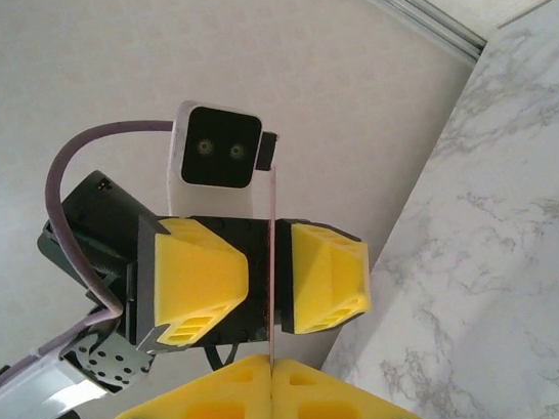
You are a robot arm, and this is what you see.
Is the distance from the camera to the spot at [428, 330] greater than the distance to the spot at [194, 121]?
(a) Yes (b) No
a
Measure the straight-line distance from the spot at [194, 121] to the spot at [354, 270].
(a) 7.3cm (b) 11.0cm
b
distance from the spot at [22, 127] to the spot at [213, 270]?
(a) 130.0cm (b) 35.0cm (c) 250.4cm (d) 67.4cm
d
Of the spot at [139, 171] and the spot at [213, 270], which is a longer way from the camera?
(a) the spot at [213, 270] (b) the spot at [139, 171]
b
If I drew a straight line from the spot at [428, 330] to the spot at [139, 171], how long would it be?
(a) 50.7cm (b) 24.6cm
a
